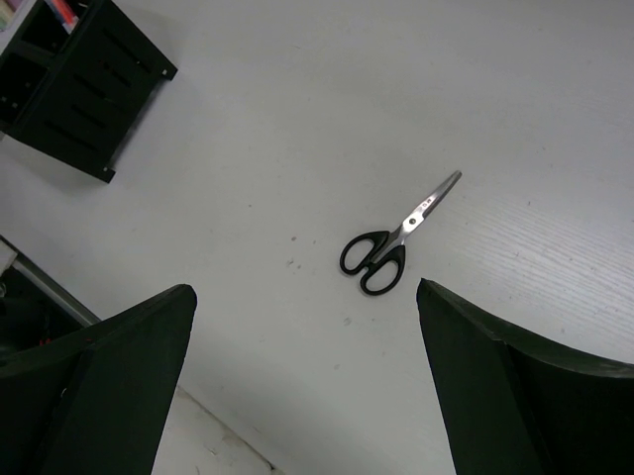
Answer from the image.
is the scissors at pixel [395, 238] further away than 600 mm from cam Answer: Nope.
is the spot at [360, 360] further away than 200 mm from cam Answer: Yep.
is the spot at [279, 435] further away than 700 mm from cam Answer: Nope.
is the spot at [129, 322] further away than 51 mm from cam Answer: Yep.
